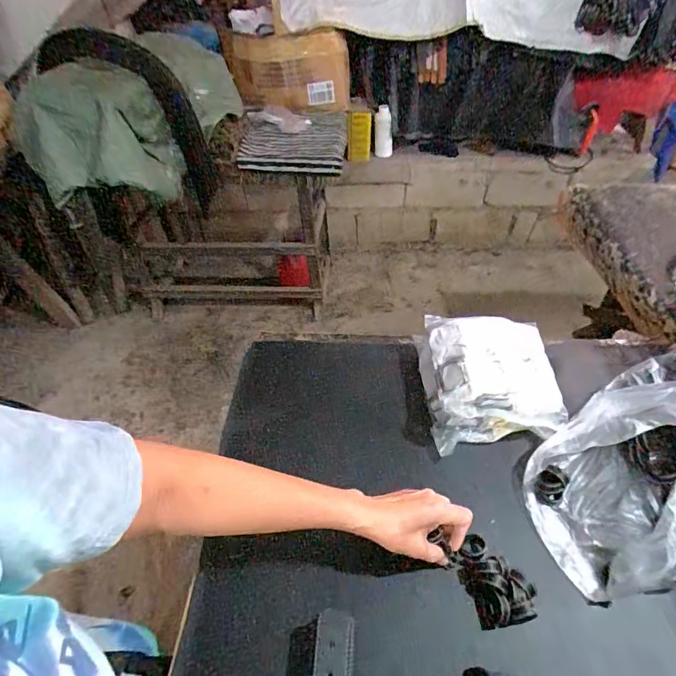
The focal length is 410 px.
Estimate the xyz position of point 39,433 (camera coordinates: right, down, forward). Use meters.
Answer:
(-0.178, 0.057, 0.251)

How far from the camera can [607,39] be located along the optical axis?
1.747 m

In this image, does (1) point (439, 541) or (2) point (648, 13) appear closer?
(1) point (439, 541)

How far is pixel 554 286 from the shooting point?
7.135 feet

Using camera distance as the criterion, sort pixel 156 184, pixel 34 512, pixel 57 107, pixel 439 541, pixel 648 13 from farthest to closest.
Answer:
pixel 648 13, pixel 156 184, pixel 57 107, pixel 439 541, pixel 34 512

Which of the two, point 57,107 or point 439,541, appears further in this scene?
point 57,107

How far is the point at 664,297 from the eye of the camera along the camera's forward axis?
800 mm

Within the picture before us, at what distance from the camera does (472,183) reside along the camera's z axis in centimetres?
200.0

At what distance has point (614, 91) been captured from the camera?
5.816 ft

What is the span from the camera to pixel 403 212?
6.848 feet

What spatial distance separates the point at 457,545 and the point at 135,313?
6.293ft

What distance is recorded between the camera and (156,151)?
50.88 inches

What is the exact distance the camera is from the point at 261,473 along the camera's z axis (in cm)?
41.1

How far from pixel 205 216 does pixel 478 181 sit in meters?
1.292

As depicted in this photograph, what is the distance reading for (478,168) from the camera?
1.935 metres

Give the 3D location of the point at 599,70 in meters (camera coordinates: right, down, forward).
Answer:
(1.079, -1.095, 1.682)

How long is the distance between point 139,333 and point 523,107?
2.059 m

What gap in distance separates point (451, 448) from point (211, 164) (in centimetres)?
134.8

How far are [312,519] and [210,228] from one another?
1.720m

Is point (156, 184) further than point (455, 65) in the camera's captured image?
No

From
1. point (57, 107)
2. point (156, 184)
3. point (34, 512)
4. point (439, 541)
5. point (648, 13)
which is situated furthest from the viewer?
point (648, 13)

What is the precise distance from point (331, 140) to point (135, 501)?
1480 millimetres

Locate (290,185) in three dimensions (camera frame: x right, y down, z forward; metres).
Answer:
(-0.169, -0.553, 1.522)
